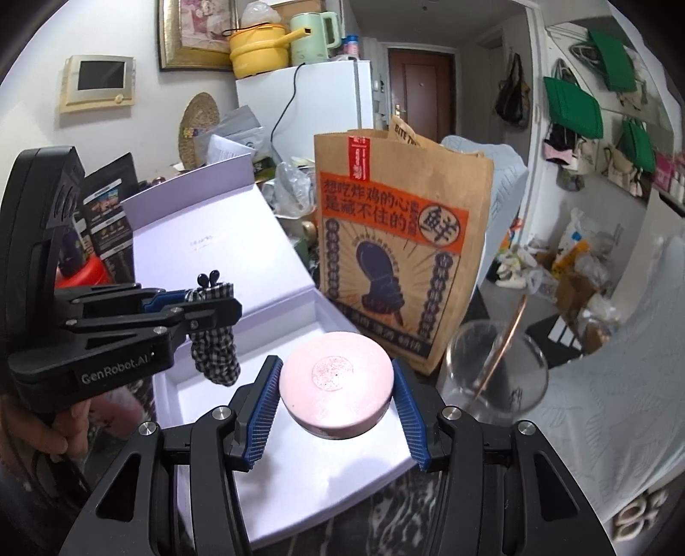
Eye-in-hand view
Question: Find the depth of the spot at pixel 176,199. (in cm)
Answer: 33.3 centimeters

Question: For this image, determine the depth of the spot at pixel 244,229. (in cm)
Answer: 34.4 centimeters

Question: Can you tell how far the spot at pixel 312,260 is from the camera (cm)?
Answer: 47.0 centimeters

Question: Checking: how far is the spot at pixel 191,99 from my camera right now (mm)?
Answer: 422 millimeters

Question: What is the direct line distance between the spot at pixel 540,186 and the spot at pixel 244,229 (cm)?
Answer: 186.1 centimeters

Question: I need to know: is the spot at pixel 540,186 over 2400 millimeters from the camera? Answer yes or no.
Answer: no

